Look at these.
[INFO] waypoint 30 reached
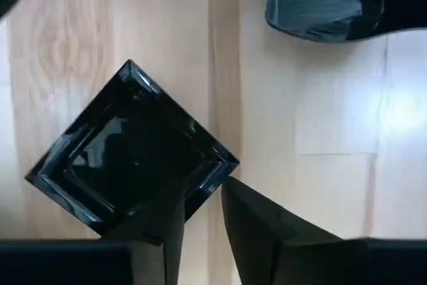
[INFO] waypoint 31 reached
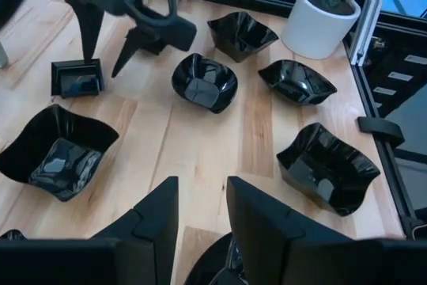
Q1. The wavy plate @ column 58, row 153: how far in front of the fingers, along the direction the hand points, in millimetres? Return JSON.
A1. {"value_mm": 161}

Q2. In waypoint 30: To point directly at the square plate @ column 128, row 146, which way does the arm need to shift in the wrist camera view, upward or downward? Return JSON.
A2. {"value": "up"}

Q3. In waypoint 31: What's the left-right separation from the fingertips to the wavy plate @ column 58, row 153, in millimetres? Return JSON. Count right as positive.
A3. {"right_mm": -144}

